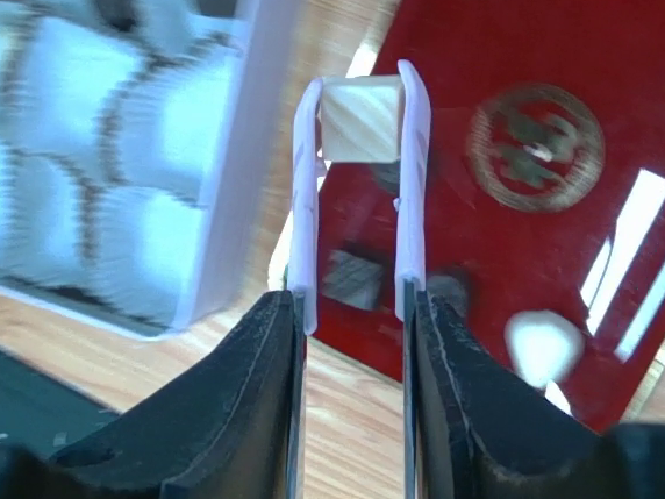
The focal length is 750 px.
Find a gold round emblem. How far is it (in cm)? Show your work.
Location: (537, 133)
Edge pixels: (467, 147), (602, 147)
Span in pixels = 602 − 467 = 135 px
Actual span ≈ 5.8 cm
Distance = focal length × actual span ÷ span in pixels = 750 × 5.8 ÷ 135 = 32.2 cm
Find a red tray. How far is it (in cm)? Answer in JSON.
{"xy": [620, 7], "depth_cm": 31.6}
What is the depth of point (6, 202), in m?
0.369
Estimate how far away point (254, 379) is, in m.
0.097
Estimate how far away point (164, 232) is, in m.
0.350
